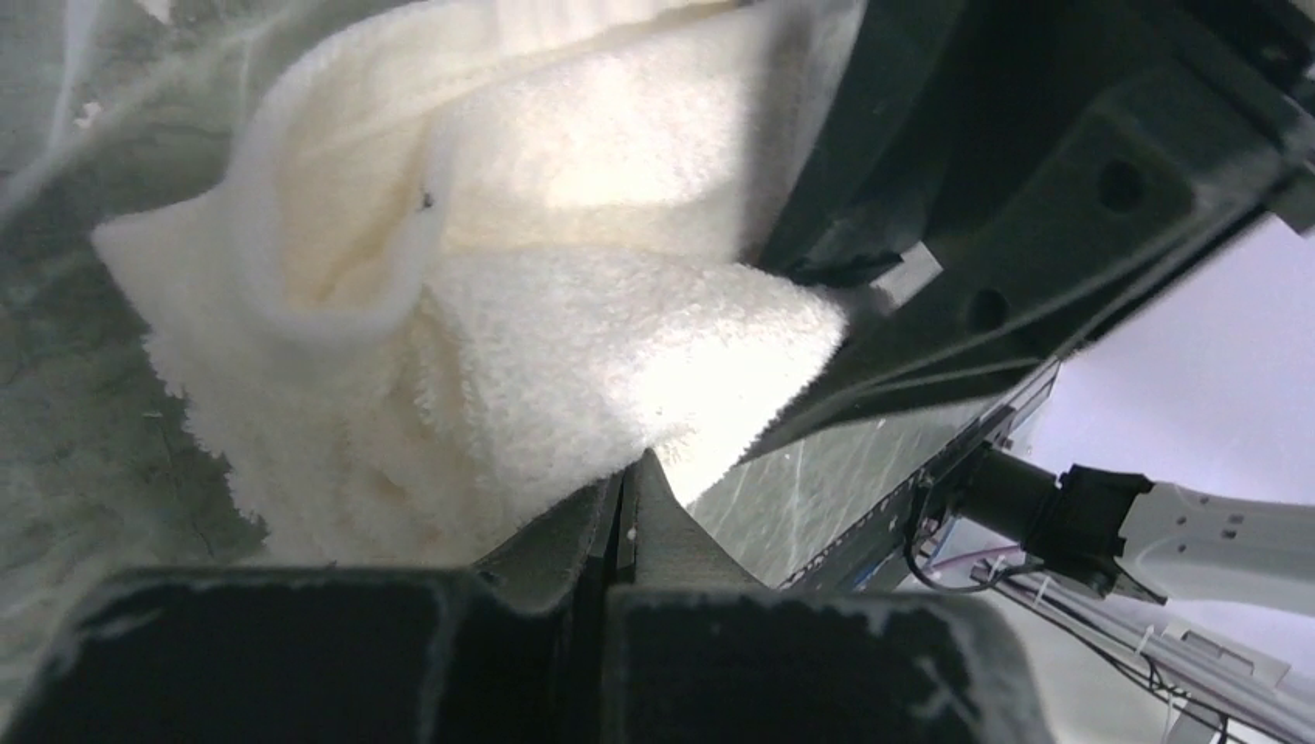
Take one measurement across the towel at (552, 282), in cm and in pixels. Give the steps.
Physical size ≈ 12.1 cm
Edge pixels: (117, 282), (788, 282)
Size in pixels = 788 - 117 = 671 px
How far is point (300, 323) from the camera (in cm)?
9.9
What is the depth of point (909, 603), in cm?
3.3
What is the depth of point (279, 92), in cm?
10.2
